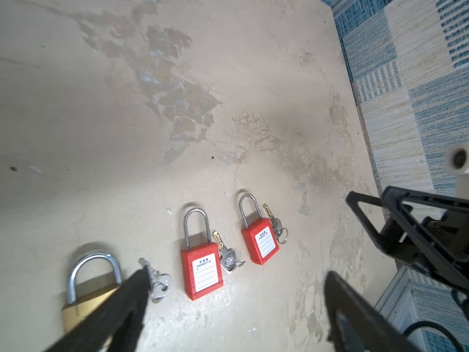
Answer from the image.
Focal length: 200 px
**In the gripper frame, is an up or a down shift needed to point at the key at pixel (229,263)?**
down

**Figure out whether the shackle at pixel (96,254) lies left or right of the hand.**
left

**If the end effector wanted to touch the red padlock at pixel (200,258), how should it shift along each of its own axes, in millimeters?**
38 mm to the left, 89 mm down and 91 mm forward

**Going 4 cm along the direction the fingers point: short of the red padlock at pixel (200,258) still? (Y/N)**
Y

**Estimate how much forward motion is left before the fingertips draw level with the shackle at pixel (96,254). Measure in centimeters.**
6.5 cm

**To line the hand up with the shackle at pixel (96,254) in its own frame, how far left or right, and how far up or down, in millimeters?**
122 mm to the left and 53 mm down

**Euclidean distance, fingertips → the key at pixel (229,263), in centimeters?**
17.0 cm

